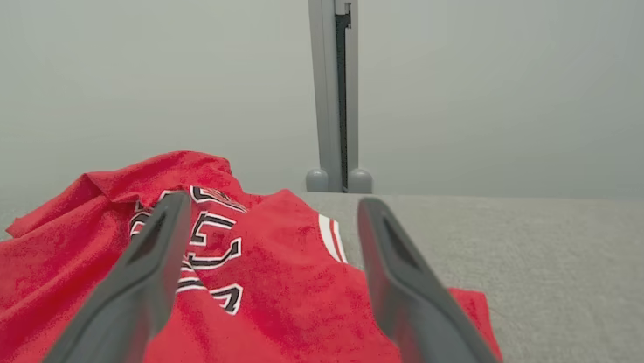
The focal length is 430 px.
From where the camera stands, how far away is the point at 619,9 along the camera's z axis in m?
0.550

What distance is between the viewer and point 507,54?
23.47 inches

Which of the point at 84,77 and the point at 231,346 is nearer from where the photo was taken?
the point at 231,346

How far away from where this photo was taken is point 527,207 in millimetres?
400

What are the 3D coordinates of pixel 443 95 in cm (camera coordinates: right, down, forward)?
(17.2, -12.4, 63.6)

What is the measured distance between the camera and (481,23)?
58.3 centimetres

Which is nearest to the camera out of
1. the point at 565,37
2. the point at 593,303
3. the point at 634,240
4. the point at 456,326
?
the point at 456,326

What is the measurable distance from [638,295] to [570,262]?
0.044 meters

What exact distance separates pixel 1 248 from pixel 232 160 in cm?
47.2

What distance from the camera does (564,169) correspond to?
2.163 ft

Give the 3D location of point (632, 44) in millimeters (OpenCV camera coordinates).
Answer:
(387, -172, 566)

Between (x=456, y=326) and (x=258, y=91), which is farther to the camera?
(x=258, y=91)

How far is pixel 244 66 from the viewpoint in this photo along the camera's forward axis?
0.654 meters

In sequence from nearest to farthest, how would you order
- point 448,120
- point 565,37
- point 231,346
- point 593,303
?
1. point 231,346
2. point 593,303
3. point 565,37
4. point 448,120

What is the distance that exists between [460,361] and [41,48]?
846 mm

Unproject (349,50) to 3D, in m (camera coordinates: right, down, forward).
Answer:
(0.039, -0.189, 0.625)

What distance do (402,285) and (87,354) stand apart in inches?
2.14

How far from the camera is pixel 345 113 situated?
2.249ft

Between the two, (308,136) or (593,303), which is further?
(308,136)

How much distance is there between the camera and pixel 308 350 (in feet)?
0.781

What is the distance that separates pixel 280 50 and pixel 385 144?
219 mm

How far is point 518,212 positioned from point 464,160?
0.300 meters

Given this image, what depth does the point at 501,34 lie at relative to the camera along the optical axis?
585 mm
